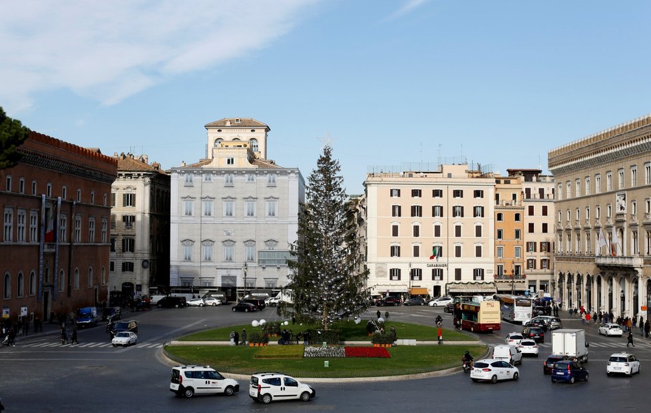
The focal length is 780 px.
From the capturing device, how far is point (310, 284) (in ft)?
206

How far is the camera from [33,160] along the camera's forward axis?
75812 millimetres

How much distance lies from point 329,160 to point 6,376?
1238 inches

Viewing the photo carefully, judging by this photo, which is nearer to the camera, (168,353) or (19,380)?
(19,380)

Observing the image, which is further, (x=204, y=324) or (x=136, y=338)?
(x=204, y=324)

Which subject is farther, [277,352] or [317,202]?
[317,202]

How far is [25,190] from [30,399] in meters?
43.1

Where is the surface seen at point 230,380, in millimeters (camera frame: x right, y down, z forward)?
(-4737, 8692, 39094)

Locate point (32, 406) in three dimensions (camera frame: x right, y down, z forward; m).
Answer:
(-12.92, 8.83, 34.56)

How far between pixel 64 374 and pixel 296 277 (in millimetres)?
22575

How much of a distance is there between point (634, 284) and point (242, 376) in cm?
5084

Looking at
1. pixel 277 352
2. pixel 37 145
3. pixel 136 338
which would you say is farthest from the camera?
pixel 37 145

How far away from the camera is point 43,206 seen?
77.4 meters

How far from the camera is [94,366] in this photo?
48375mm

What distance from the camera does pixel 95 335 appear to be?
6900 cm

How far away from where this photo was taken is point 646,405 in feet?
116

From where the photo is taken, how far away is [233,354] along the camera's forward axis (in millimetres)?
52844

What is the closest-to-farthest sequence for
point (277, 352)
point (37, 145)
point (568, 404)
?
point (568, 404), point (277, 352), point (37, 145)

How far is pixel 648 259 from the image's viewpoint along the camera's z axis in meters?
76.5

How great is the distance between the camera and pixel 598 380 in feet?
143

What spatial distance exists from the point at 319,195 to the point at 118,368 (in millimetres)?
23675

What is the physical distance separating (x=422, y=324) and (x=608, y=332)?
17.2m

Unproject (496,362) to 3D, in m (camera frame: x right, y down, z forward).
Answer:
(9.52, 8.67, 43.47)
